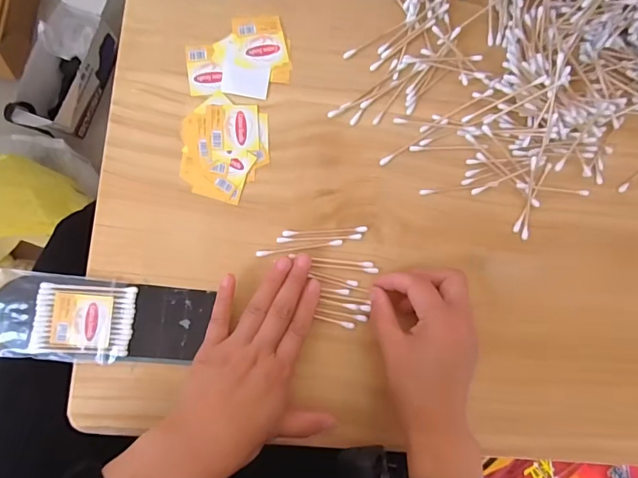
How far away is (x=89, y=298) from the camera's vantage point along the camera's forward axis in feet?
1.10

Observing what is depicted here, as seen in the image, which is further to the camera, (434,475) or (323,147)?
(323,147)

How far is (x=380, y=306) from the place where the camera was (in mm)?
338

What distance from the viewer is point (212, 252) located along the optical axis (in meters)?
0.35

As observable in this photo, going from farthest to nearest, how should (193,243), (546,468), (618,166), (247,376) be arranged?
(546,468)
(618,166)
(193,243)
(247,376)

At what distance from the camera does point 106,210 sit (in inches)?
13.61

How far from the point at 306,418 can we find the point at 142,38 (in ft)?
1.10

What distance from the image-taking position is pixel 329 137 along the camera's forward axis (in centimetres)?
36.7

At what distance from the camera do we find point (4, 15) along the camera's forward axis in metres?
0.81

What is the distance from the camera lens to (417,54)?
377 mm

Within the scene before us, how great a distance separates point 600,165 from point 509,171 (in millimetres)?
89

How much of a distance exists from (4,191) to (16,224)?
6.1 centimetres

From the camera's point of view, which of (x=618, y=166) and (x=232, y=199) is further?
(x=618, y=166)

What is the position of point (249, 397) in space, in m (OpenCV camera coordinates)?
(-0.048, 0.110, 0.297)

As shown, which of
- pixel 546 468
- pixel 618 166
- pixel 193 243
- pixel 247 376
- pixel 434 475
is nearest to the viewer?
pixel 434 475

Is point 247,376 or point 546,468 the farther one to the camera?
point 546,468

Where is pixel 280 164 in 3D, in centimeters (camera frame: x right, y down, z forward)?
(-3.3, -6.3, 36.2)

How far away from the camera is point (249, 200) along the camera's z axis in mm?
357

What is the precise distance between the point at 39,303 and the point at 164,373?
0.11 m

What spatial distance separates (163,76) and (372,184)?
0.20m

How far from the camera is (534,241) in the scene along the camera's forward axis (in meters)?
0.38

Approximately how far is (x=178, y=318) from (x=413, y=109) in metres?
0.27

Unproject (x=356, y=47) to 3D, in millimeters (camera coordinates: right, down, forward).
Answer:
(32, -167, 374)
